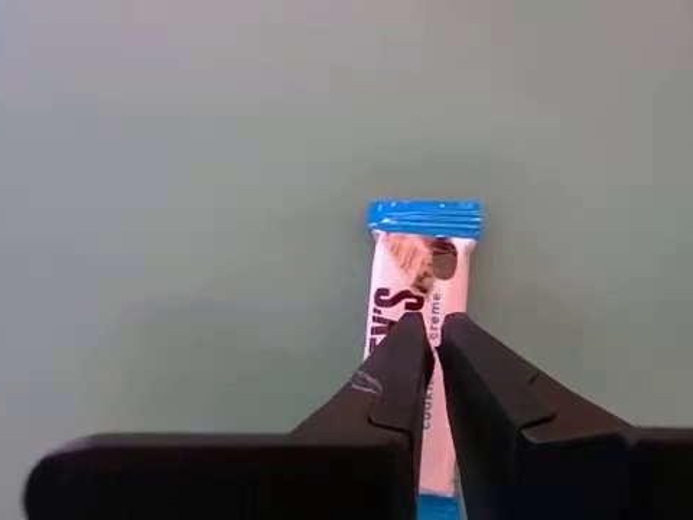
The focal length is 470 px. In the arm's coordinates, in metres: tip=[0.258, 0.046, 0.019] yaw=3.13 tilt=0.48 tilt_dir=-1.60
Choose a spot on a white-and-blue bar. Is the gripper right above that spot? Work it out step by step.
White-and-blue bar: at (425, 260)
Spot straight below the gripper: (429, 334)
Error right in the image ≈ -0.002 m
Error up in the image ≈ 0.021 m
Image right, in the arm's axes = (cos(yaw), sin(yaw)) = (cos(3.13), sin(3.13)) = (-1.000, 0.012)
Image up, in the arm's axes = (-sin(yaw), cos(yaw)) = (-0.012, -1.000)
Move = error right × image right + error up × image up = -0.002 × (-1.000, 0.012) + 0.021 × (-0.012, -1.000) = (0.002, -0.021) m
Goal = tip + move = (0.258, 0.046) + (0.002, -0.021) = (0.260, 0.025) m
Distance to move = √(0.002² + (-0.021)²) = 0.021 m
Lined up (within 0.02 m)? 0.021 ≥ 0.02, so no
